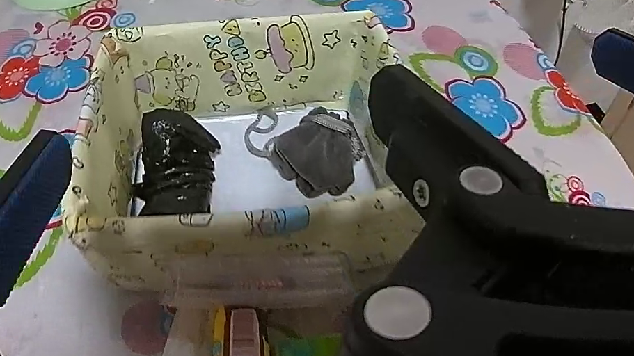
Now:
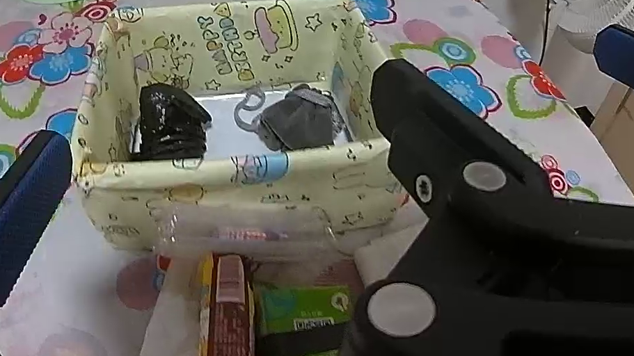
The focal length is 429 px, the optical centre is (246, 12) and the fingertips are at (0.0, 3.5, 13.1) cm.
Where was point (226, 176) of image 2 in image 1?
[239, 232]
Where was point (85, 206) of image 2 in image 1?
[84, 255]
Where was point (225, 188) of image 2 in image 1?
[238, 241]
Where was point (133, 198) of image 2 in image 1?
[137, 251]
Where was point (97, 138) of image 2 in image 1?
[94, 183]
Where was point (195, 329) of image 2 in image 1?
out of view
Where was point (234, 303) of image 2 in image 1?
out of view
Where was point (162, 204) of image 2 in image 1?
[168, 257]
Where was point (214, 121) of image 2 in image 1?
[223, 147]
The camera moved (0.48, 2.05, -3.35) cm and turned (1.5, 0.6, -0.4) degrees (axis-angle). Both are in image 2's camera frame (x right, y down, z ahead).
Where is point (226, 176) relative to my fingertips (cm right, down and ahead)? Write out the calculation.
Same point in image 1: (239, 232)
Lens distortion: too large to triangulate
Estimated depth ~ 20.4 cm
Right of the camera ~ -1.0 cm
Down from the camera ~ 8.2 cm
From the fingertips = (right, down, depth) - fingertips = (-1.0, 8.2, 20.4) - (0.0, 3.5, 13.1) = (-1.0, 4.7, 7.3) cm
Between the fingers? no
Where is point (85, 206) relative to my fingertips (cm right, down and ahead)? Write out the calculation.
Same point in image 1: (84, 255)
Lens distortion: too large to triangulate
Estimated depth ~ 21.3 cm
Right of the camera ~ -9.2 cm
Down from the camera ~ 11.0 cm
From the fingertips = (right, down, depth) - fingertips = (-9.2, 11.0, 21.3) - (0.0, 3.5, 13.1) = (-9.2, 7.5, 8.2) cm
Between the fingers? no
